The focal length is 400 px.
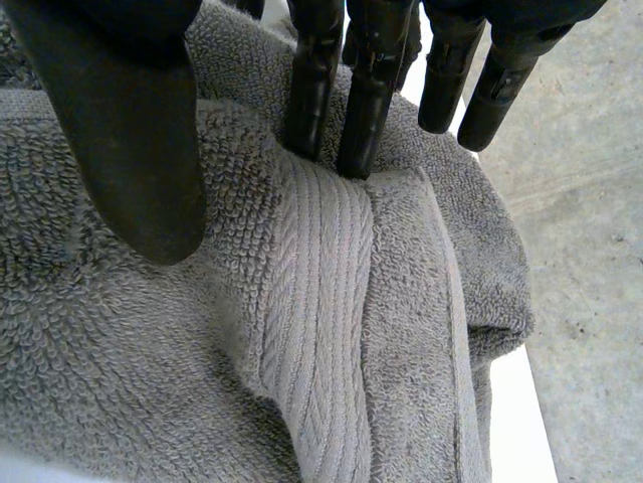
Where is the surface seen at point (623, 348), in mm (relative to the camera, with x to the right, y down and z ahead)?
(400, 144, 513)

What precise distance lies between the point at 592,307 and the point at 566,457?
20.6 centimetres

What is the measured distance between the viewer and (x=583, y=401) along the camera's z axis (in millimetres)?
531

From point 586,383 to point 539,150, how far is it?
34.8 centimetres

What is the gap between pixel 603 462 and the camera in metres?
0.507

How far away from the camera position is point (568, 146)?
59.6 cm

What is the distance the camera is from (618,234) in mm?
537

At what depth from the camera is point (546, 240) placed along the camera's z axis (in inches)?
23.33

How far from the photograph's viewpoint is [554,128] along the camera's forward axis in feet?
2.008

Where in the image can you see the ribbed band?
[323, 303]

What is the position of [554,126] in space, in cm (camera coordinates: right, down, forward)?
(36.9, -17.5, 61.3)

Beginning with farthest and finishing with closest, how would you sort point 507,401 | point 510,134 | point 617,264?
point 510,134 → point 617,264 → point 507,401

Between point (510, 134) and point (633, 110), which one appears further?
point (510, 134)

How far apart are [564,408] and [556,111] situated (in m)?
0.441

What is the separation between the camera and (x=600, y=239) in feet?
1.803

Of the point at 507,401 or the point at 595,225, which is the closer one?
the point at 507,401

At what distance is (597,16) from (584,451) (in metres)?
0.631

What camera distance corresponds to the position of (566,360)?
0.551 meters
